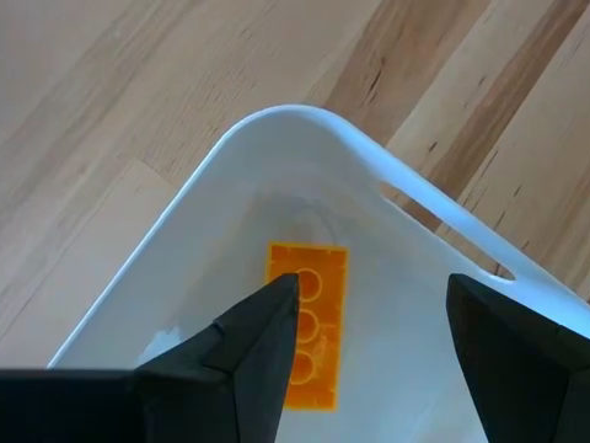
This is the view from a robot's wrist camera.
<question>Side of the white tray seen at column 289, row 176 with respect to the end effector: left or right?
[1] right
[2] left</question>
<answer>2</answer>
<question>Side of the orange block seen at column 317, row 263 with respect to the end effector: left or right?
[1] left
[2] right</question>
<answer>1</answer>
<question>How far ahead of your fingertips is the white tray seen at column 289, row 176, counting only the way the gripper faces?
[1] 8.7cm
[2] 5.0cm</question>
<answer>1</answer>
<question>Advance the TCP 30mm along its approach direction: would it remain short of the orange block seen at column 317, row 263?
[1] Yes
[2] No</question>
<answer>1</answer>
